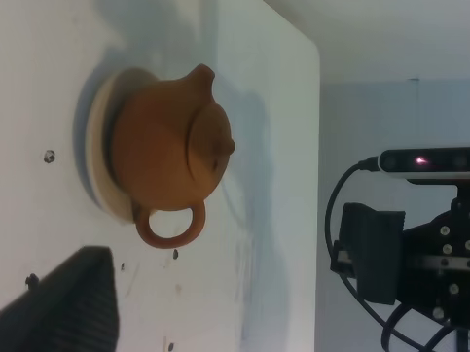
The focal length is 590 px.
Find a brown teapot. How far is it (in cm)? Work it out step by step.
Pixel: (170, 147)
Endpoints: (152, 85), (197, 237)
Apparent size = √((197 − 152)² + (237 − 85)²) = 159 px
Actual size ≈ 10.4 cm
Distance from the camera = focal length × actual size ÷ apparent size = 590 × 10.4 ÷ 159 = 38.6 cm
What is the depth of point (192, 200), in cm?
37.4
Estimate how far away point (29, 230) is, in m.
0.329
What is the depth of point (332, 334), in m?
0.927
